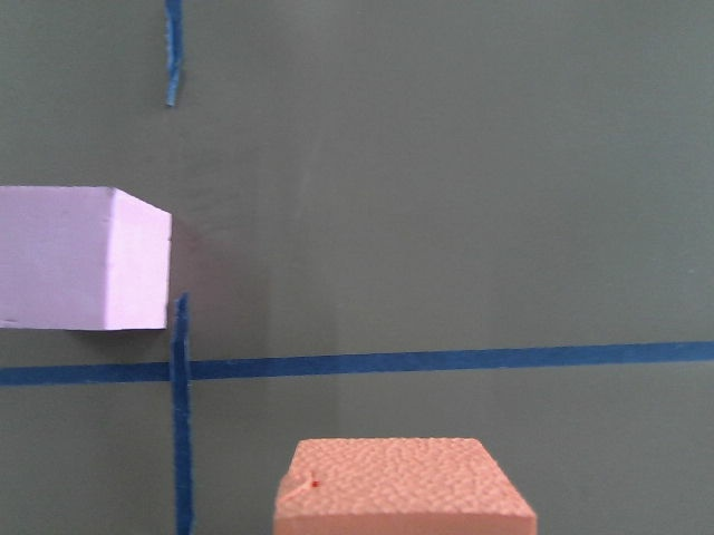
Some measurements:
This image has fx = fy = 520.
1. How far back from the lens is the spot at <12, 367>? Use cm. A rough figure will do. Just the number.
26
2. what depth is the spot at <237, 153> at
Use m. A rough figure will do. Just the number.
0.27
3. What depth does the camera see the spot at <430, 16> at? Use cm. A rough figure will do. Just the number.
28
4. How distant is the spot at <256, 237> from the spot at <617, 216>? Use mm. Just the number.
184
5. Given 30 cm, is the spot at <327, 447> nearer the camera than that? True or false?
True.
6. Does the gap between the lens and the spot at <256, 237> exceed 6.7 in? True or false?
True.
